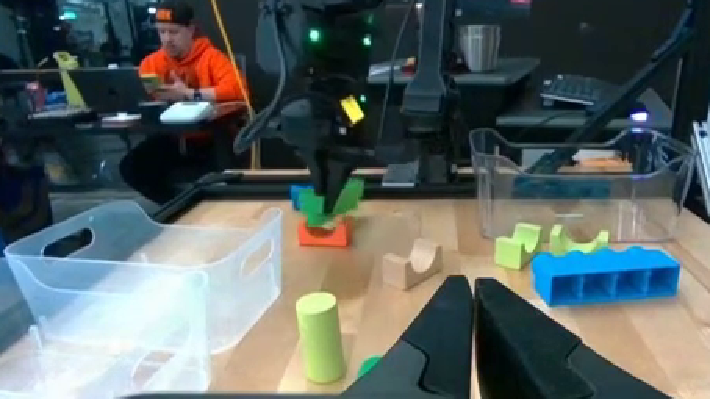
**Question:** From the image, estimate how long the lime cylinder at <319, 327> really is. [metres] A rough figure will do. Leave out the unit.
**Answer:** 0.07

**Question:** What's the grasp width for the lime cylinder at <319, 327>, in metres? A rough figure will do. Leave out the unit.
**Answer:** 0.03

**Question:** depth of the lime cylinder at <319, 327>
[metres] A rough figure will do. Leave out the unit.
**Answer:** 0.36

